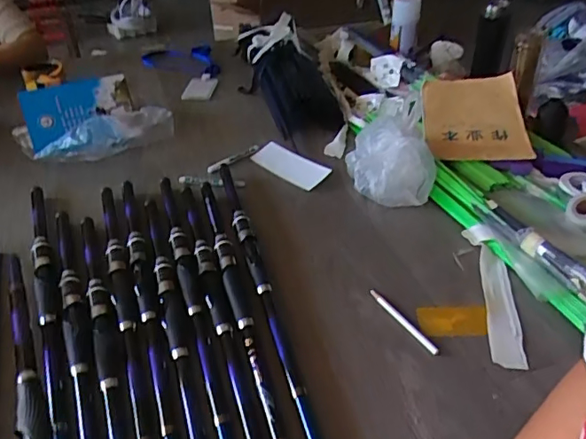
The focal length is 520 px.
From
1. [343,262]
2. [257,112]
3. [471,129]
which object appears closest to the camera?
[343,262]

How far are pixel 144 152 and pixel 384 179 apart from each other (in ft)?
1.684

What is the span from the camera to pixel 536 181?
909mm

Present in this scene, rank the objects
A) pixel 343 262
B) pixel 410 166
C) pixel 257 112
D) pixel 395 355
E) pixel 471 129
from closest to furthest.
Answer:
pixel 395 355 → pixel 343 262 → pixel 410 166 → pixel 471 129 → pixel 257 112

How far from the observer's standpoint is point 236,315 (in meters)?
0.671

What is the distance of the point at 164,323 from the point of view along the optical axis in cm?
67.7

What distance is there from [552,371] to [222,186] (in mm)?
609

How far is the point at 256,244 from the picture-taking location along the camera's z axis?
0.784m

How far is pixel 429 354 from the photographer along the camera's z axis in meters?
0.645

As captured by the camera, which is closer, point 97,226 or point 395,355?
point 395,355

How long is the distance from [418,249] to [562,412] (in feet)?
1.339

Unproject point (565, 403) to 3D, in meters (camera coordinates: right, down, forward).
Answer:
(0.228, 0.155, 0.434)

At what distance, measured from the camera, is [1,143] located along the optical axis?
1090 millimetres

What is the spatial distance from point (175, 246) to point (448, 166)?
0.485 metres

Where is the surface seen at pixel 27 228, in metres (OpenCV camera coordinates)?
(-0.432, 0.014, 0.864)

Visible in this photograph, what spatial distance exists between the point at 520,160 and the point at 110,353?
0.753 meters

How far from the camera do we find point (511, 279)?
74.6cm

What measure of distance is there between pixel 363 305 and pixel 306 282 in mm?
87

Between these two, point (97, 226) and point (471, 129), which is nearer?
point (97, 226)

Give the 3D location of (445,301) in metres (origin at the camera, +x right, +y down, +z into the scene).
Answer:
(0.212, 0.115, 0.722)

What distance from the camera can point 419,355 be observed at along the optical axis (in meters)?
0.642

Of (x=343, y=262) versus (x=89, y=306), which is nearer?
(x=89, y=306)

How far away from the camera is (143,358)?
0.624 meters
